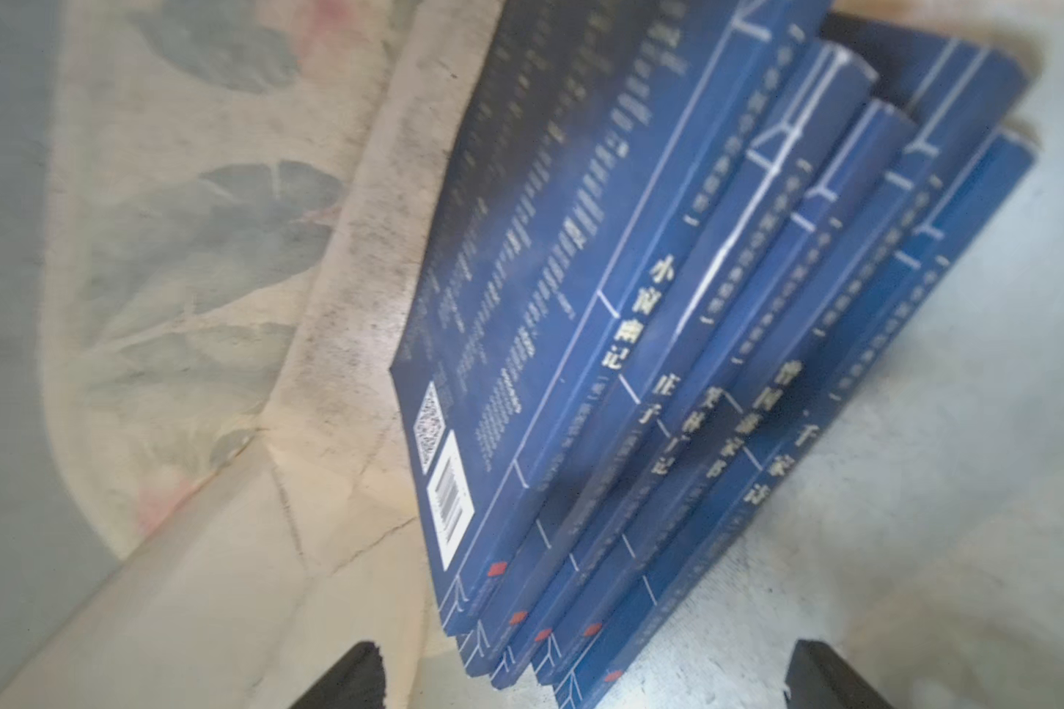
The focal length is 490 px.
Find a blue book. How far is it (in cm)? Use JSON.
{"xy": [747, 476], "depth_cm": 12.7}
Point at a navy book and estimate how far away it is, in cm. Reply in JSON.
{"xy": [830, 83], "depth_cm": 7.4}
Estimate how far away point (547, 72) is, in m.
0.13
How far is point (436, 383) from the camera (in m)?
0.17
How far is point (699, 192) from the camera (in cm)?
8.6
